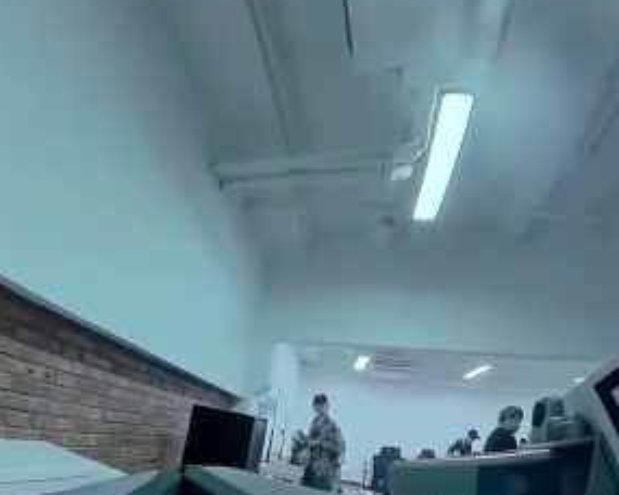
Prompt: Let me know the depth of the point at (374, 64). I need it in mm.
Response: 1675 mm, roughly.

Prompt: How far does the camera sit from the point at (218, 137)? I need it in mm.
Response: The point at (218, 137) sits about 2531 mm away.

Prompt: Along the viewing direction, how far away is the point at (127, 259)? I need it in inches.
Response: 48.6 in.

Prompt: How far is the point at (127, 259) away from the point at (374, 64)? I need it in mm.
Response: Somewhere around 1521 mm.

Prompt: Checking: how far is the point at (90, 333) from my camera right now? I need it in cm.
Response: About 111.4 cm.

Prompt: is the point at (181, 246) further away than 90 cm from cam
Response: yes

